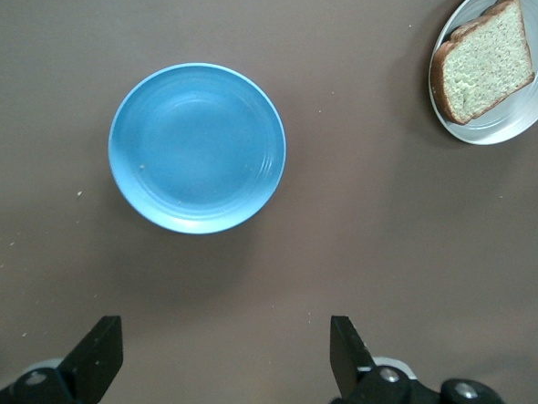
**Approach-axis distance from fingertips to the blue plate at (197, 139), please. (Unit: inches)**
10.2in.

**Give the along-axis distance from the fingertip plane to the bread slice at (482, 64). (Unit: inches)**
10.7in.

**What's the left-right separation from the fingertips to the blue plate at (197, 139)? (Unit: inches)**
Left: 2.0in.

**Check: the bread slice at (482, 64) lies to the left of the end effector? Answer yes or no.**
No.

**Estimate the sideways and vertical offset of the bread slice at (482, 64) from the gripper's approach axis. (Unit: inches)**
Right: 11.3in and up: 7.4in.

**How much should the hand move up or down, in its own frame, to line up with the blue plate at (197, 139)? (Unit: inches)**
Up: 3.9in.

